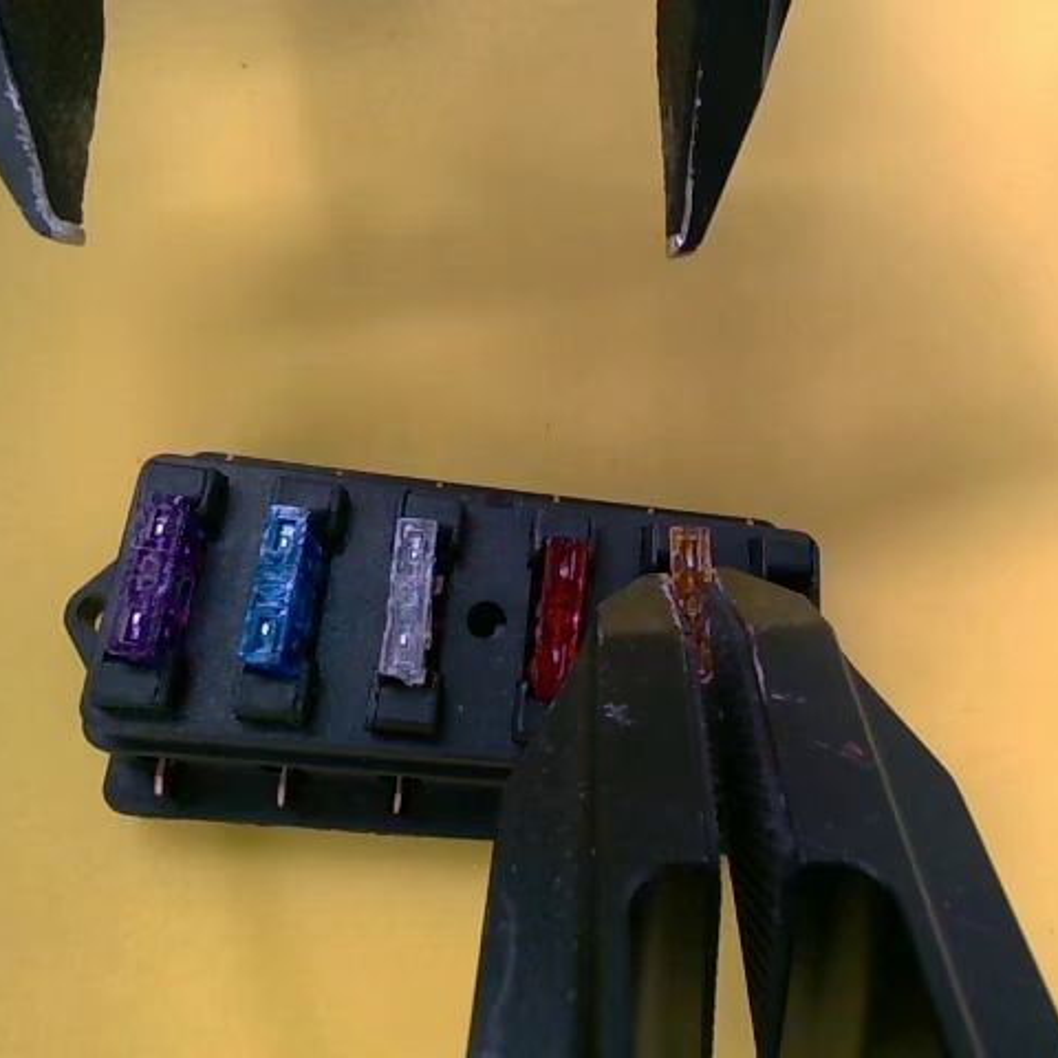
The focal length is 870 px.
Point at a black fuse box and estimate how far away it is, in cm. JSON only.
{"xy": [344, 748], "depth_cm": 10.9}
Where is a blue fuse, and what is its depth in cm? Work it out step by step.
Location: (276, 638)
Edges: (272, 672), (299, 507)
Span in the image = √((299 - 272)² + (672 - 507)²) = 167 px
True span ≈ 2.2 cm
Depth = focal length × true span / span in the image = 870 × 2.2 / 167 = 11.5 cm
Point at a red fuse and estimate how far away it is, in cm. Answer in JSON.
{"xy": [565, 552], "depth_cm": 11.9}
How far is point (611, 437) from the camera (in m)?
0.151
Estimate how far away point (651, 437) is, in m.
0.152
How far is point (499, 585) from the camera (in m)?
0.119
